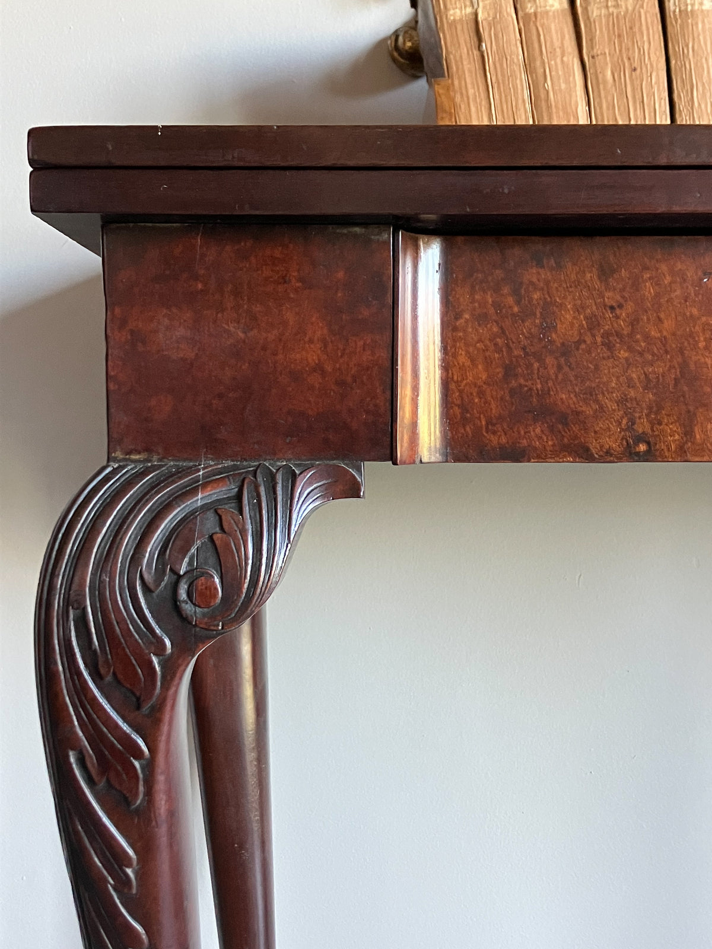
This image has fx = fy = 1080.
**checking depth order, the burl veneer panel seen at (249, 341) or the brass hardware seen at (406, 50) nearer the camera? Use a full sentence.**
Of the burl veneer panel seen at (249, 341) and the brass hardware seen at (406, 50), the one in front from the camera's view is the burl veneer panel.

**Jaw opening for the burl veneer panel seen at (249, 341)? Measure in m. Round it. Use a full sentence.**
The width across the burl veneer panel seen at (249, 341) works out to 0.10 m.

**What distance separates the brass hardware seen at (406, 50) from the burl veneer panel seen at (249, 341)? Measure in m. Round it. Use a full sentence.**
distance from the brass hardware seen at (406, 50) to the burl veneer panel seen at (249, 341) is roughly 0.23 m

